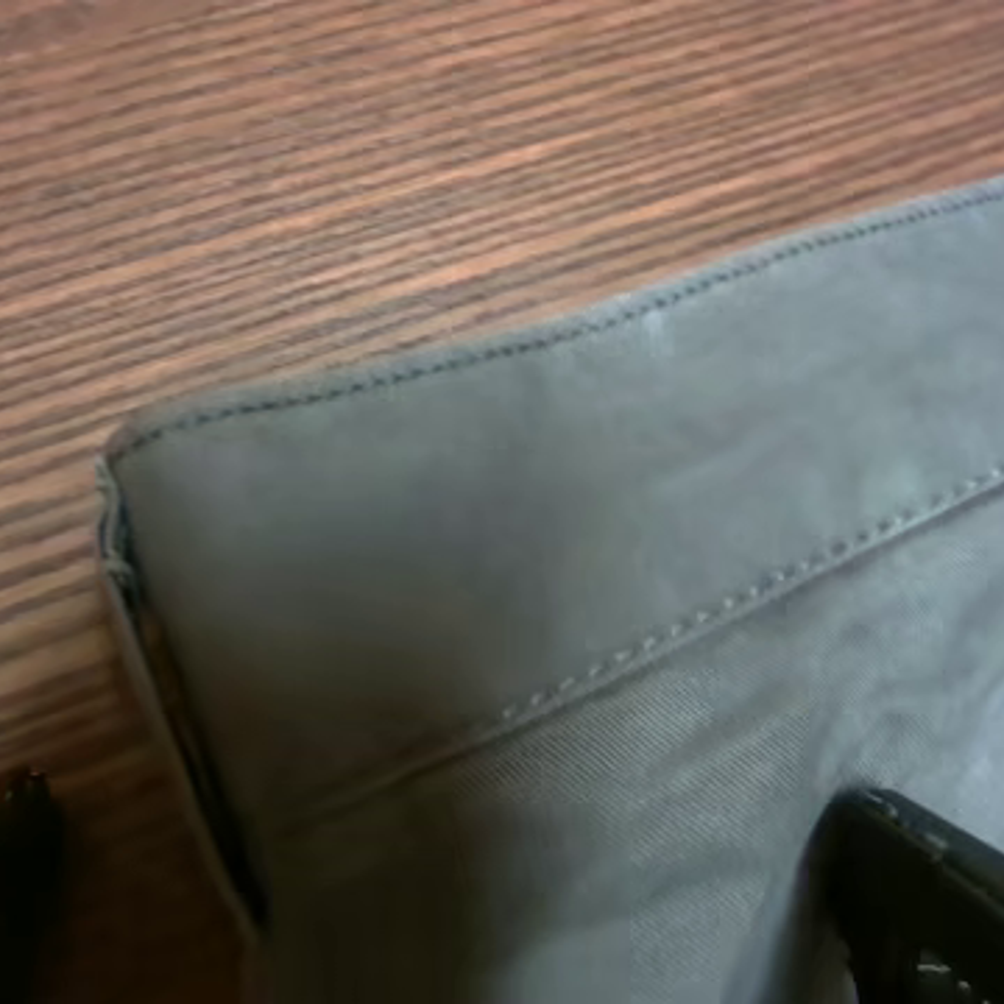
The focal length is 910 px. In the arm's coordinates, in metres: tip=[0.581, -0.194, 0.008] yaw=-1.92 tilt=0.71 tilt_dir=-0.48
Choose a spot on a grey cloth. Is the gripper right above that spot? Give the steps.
Grey cloth: at (857, 517)
Going straight down, the gripper lands at: (445, 824)
Error right in the picture ≈ 0.046 m
Error up in the picture ≈ 0.034 m
Picture right, in the arm's axes = (cos(yaw), sin(yaw)) = (cos(-1.92), sin(-1.92)) = (-0.342, -0.940)
Picture up, in the arm's axes = (-sin(yaw), cos(yaw)) = (0.940, -0.342)
Move = error right * picture right + error up * picture up = 0.046 * (-0.342, -0.940) + 0.034 * (0.940, -0.342) = (0.016, -0.055) m
Target = tip + move = (0.581, -0.194) + (0.016, -0.055) = (0.597, -0.249) m
Distance to move = sqrt(0.016^2 + (-0.055)^2) = 0.057 m
Lined up (within 0.02 m)? 0.057 >= 0.02, so no
